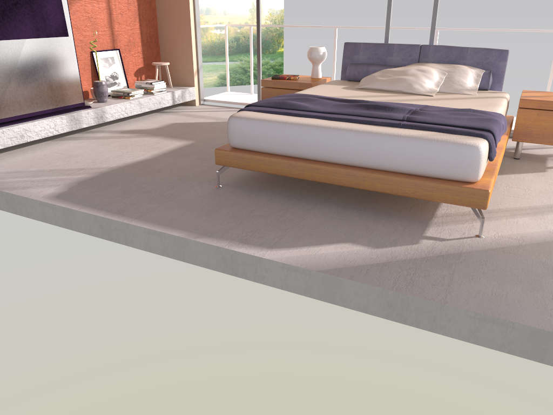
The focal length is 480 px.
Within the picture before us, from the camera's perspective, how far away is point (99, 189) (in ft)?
12.2

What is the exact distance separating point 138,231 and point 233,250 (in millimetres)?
730

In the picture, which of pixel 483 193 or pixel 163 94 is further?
pixel 163 94

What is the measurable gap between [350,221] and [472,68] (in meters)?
2.49

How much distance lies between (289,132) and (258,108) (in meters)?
0.52

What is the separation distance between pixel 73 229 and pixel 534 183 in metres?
3.57

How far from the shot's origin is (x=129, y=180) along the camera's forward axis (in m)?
3.93

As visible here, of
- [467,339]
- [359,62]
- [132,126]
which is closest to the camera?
[467,339]

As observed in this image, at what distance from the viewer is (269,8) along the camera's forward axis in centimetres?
2373

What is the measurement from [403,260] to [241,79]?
903 inches

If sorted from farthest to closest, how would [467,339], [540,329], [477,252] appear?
[477,252] → [467,339] → [540,329]

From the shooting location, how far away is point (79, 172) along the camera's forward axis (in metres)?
4.11

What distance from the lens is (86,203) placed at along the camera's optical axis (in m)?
3.46

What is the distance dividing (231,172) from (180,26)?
11.3 ft

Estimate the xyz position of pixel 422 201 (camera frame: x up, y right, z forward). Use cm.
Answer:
(4, 106, 349)

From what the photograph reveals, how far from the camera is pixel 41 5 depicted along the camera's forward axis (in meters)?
4.71

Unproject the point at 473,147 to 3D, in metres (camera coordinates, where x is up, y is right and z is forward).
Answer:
(0.36, 1.17, 2.85)

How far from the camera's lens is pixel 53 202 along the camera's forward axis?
3474 mm

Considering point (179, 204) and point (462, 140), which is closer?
point (462, 140)

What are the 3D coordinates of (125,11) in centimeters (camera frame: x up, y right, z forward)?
(253, -196, 620)

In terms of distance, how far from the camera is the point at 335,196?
3581 millimetres

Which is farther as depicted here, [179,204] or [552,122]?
[552,122]

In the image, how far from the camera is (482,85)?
462 cm
